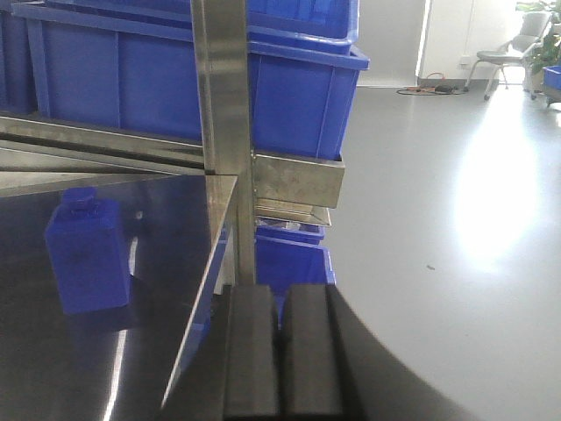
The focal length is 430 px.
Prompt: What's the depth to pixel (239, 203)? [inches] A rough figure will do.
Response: ~24 inches

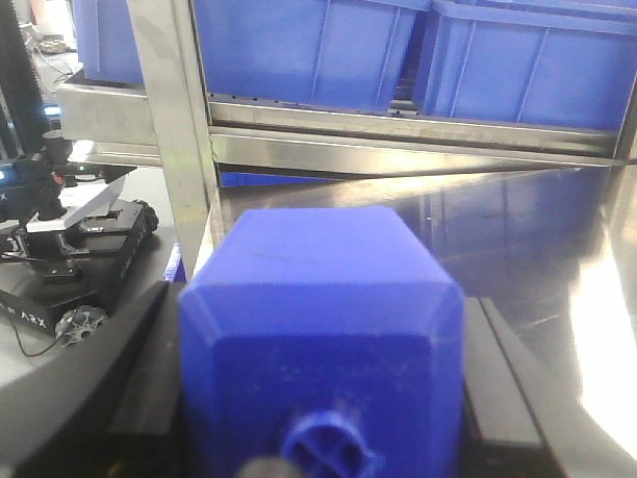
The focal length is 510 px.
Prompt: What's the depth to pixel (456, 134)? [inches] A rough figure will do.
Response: ~28 inches

